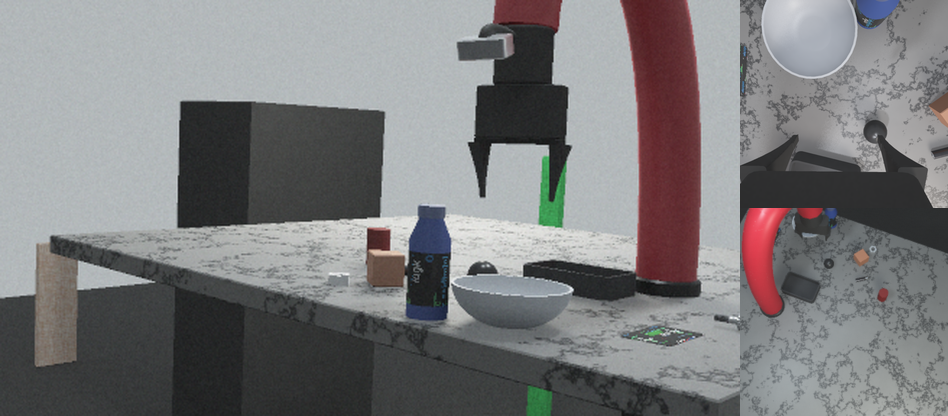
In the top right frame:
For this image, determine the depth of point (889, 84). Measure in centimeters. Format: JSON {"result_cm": 27.9}
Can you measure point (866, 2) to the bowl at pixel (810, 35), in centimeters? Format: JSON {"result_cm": 12.2}
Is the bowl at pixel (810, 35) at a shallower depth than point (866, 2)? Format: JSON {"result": false}
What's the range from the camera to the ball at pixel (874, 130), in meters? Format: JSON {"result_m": 0.263}
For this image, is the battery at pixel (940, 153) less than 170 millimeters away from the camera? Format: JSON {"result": false}
